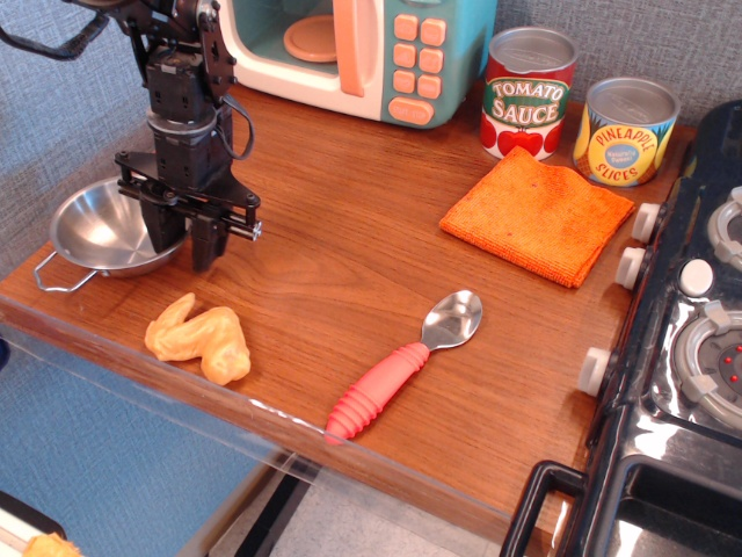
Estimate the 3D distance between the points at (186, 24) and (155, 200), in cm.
13.3
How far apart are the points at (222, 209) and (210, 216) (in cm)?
0.9
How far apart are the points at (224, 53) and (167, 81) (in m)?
0.036
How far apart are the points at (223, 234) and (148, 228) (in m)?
0.048
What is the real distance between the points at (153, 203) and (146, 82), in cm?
7.9
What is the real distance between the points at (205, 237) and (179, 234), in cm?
5.0
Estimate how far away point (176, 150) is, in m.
0.419
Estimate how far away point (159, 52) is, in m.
0.396
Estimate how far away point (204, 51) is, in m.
0.375
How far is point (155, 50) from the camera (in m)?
0.407
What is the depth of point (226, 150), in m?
0.454
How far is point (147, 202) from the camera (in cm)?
45.1
